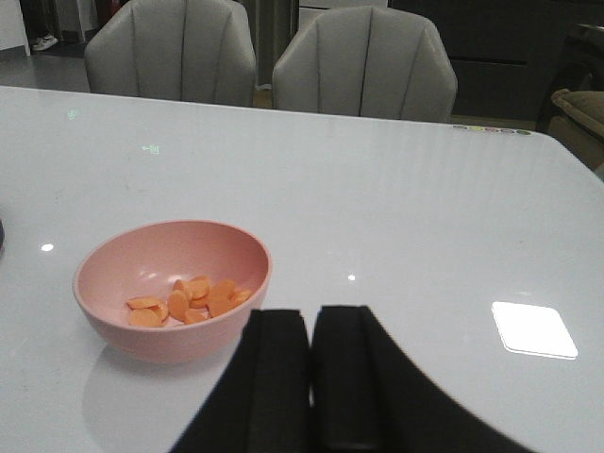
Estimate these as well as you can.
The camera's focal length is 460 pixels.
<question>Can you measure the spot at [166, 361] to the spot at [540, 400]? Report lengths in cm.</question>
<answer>25.0 centimetres</answer>
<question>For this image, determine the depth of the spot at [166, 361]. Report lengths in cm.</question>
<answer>29.6 centimetres</answer>
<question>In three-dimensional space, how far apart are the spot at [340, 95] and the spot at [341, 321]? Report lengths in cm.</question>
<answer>124.6 centimetres</answer>
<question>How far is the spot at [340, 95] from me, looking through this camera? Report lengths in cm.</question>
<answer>129.0 centimetres</answer>
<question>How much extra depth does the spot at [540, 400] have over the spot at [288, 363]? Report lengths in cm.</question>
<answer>22.9 centimetres</answer>
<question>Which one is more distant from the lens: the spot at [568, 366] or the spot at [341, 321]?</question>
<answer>the spot at [568, 366]</answer>
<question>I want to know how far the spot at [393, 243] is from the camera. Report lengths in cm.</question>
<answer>48.7 centimetres</answer>
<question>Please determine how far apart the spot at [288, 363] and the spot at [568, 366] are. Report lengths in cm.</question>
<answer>33.8 centimetres</answer>
